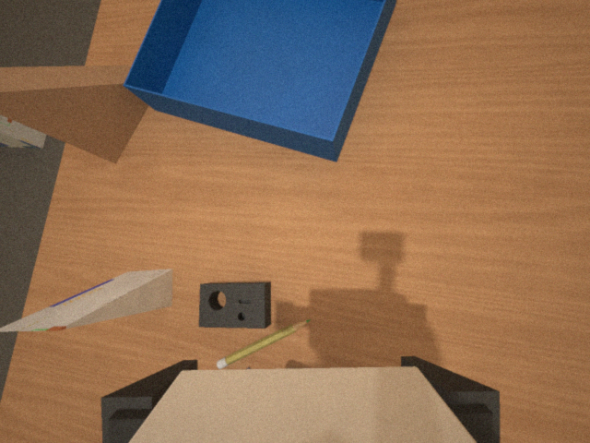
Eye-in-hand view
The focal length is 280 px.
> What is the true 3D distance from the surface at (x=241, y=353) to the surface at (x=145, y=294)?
120 millimetres
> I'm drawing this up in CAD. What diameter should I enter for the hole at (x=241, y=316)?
9 millimetres
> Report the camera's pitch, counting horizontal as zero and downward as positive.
74 degrees
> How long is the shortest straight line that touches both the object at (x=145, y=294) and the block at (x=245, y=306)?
49 millimetres
